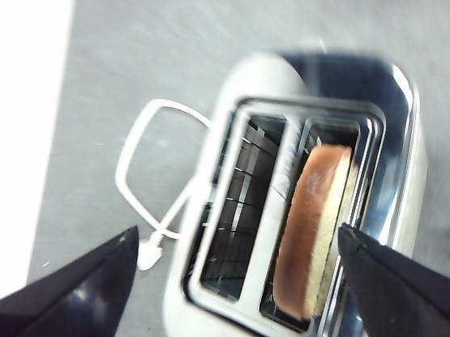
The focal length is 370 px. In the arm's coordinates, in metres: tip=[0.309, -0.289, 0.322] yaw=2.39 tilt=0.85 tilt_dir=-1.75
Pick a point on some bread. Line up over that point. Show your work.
Bread: pixel (314, 227)
Going straight down, the gripper lands at: (395, 269)
Gap right in the picture ≈ -0.010 m
Gap up in the picture ≈ 0.018 m
Picture right, in the arm's axes = (cos(yaw), sin(yaw)) = (cos(2.39), sin(2.39)) = (-0.731, 0.683)
Picture up, in the arm's axes = (-sin(yaw), cos(yaw)) = (-0.683, -0.731)
Move = gap right · picture right + gap up · picture up = -0.010 · (-0.731, 0.683) + 0.018 · (-0.683, -0.731) = (-0.005, -0.020) m
Goal = tip + move = (0.309, -0.289) + (-0.005, -0.020) = (0.304, -0.309) m
Distance to move = √((-0.005)² + (-0.020)²) = 0.021 m
Lined up to begin with (within 0.02 m)? 0.021 ≥ 0.02, so no
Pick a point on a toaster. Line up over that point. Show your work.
Toaster: pixel (217, 186)
Going straight down, the gripper lands at: (395, 269)
Gap right in the picture ≈ -0.094 m
Gap up in the picture ≈ 0.059 m
Picture right, in the arm's axes = (cos(yaw), sin(yaw)) = (cos(2.39), sin(2.39)) = (-0.731, 0.683)
Picture up, in the arm's axes = (-sin(yaw), cos(yaw)) = (-0.683, -0.731)
Move = gap right · picture right + gap up · picture up = -0.094 · (-0.731, 0.683) + 0.059 · (-0.683, -0.731) = (0.028, -0.107) m
Goal = tip + move = (0.309, -0.289) + (0.028, -0.107) = (0.337, -0.396) m
Distance to move = √(0.028² + (-0.107)²) = 0.111 m
Lined up to begin with (within 0.02 m)? 0.111 ≥ 0.02, so no
